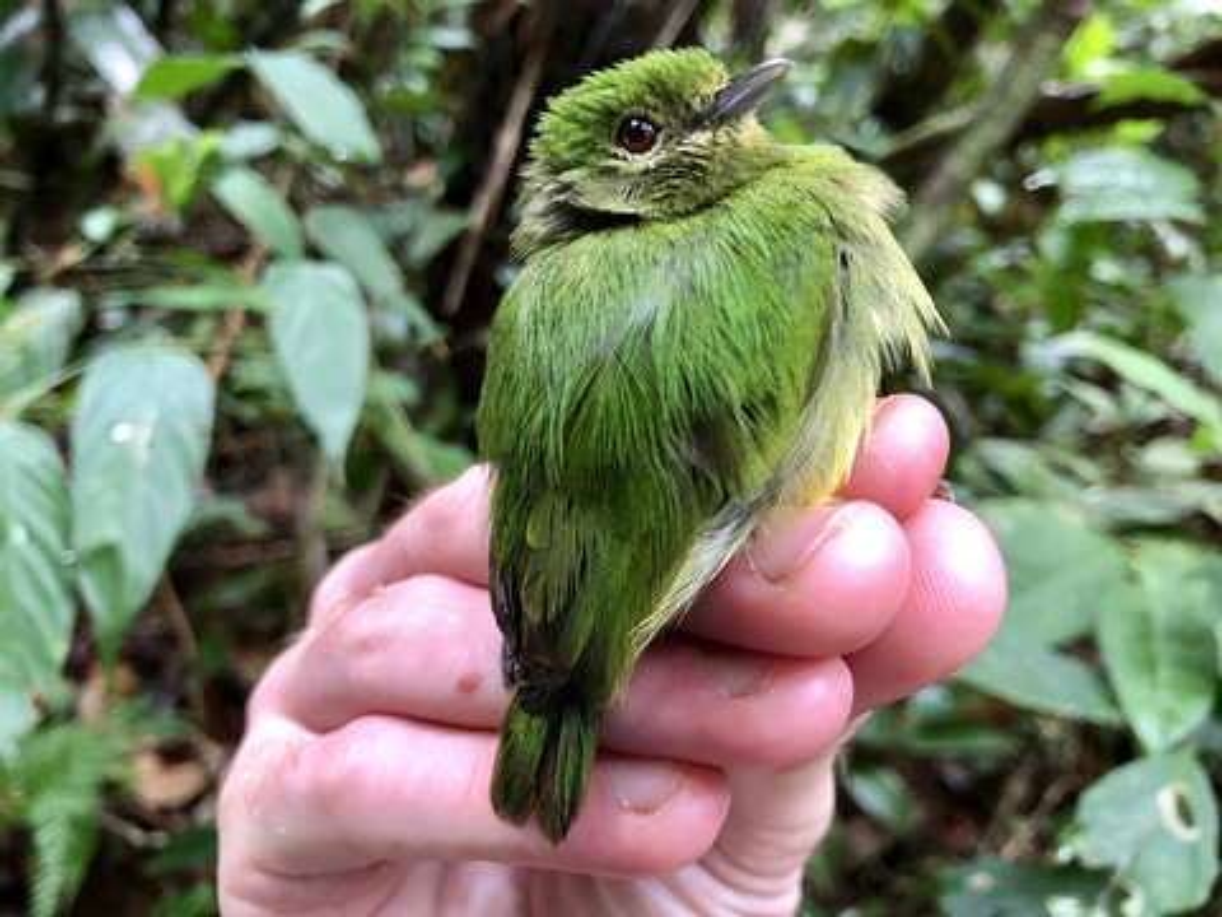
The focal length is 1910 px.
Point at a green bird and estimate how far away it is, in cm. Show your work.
Pixel: (663, 378)
Endpoints: (518, 821), (770, 64)
Size in pixels = √((770 − 518)² + (821 − 64)²) = 798 px
True size ≈ 9.0 cm
Distance = focal length × true size / size in pixels = 1910 × 9.0 / 798 = 21.5 cm
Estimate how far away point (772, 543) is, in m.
0.22
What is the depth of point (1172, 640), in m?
0.26
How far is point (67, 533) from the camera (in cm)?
25.6
